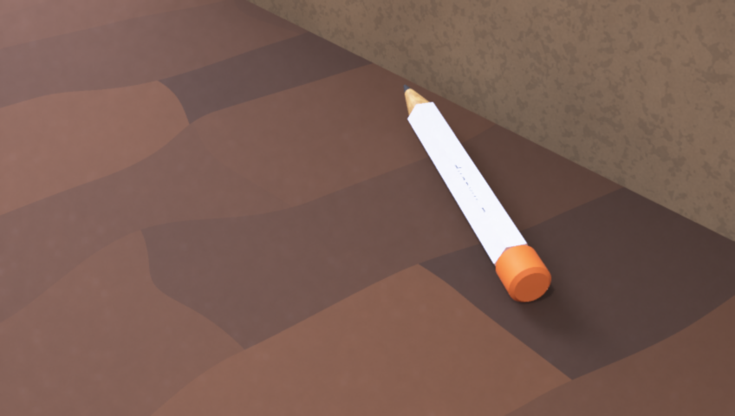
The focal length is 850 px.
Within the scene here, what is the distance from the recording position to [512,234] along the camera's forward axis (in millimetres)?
208

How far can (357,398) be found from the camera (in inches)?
7.06

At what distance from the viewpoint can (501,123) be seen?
26.8cm

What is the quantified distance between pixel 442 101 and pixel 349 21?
0.166 feet

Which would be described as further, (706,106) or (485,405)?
(706,106)

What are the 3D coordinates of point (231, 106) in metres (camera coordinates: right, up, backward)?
(-0.045, 0.033, -0.281)

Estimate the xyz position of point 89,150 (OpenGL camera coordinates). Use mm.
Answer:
(-85, 18, -260)

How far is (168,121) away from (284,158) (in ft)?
0.147

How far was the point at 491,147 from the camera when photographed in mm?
258

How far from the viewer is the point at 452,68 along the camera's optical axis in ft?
0.902

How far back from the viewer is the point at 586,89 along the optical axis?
23.7 cm

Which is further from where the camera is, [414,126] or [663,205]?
[414,126]

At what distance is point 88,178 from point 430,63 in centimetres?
11.4

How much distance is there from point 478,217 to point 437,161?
0.030m

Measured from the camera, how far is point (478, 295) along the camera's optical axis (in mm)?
205

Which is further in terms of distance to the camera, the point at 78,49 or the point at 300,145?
the point at 78,49

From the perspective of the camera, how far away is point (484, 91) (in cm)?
26.8
